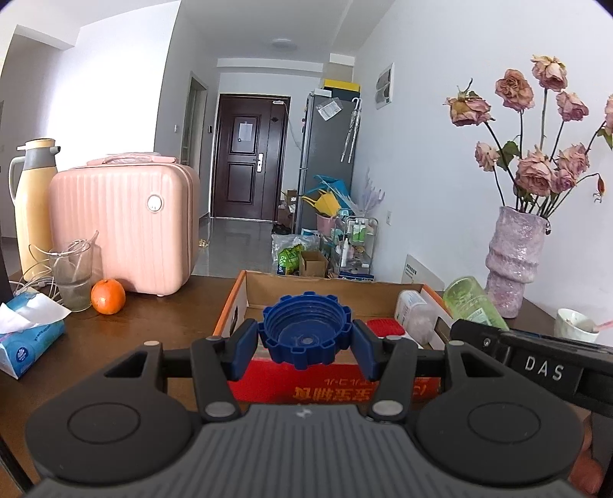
- The open cardboard box located at 337,374 vs the point at 440,84: is the first one nearer the camera? Format: JSON
- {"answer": true}
- Where along the depth axis is the pink hard case located at 123,226, counting from the camera? Use cm. A rough figure will do. Format: JSON
- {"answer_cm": 41}
- How far into the scene is the point at 343,444, counting from the camera? Use cm. A rough figure will do. Format: JSON
- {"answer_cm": 5}
- Is the distance from the camera to the point at 475,335 smaller than the distance from the camera to the point at 200,96? Format: JSON
- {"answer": true}
- Give the 3D distance separating the blue ridged cap located at 305,330 and the point at 202,211. Use cm. A rough figure will do. Format: JSON
- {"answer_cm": 447}
